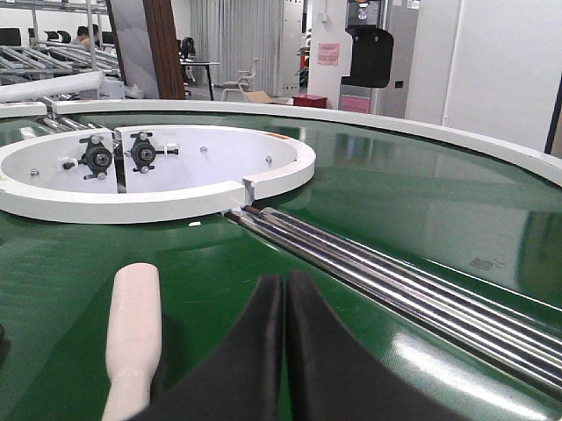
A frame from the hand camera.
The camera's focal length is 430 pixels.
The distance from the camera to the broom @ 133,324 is 0.32 m.
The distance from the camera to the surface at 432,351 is 0.38 m.
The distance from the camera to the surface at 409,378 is 0.35 m.
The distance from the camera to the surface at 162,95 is 2.06 m.
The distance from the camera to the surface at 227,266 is 0.52 m.
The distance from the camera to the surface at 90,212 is 0.61 m.
